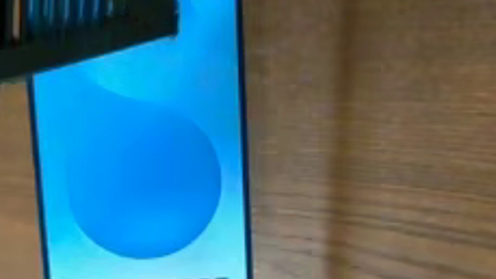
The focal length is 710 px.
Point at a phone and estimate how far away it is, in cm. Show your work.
Pixel: (139, 111)
Edges: (31, 110), (243, 98)
Span in pixels = √((243 - 31)² + (110 - 98)²) = 212 px
Actual span ≈ 7.3 cm
Depth = focal length × actual span / span in pixels = 710 × 7.3 / 212 = 24.4 cm
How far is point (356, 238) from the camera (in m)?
0.264
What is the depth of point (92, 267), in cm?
25.1
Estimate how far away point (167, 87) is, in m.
0.243
